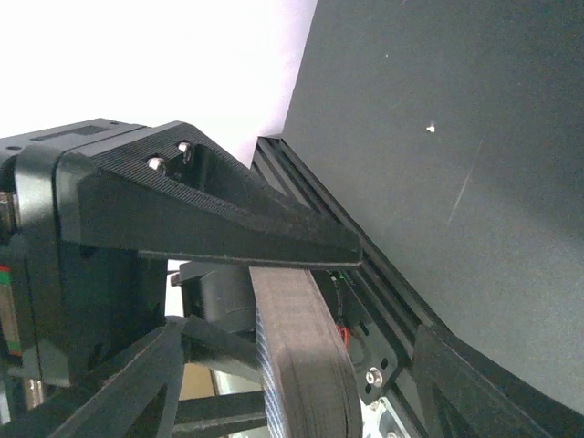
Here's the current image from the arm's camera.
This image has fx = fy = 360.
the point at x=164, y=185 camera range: 8.5 cm
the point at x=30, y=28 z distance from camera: 39.3 cm
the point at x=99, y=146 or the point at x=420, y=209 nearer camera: The point at x=99, y=146
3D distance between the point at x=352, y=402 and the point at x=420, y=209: 22.2 cm
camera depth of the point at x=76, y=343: 9.7 cm
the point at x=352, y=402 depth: 7.5 cm
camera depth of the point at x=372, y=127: 32.6 cm
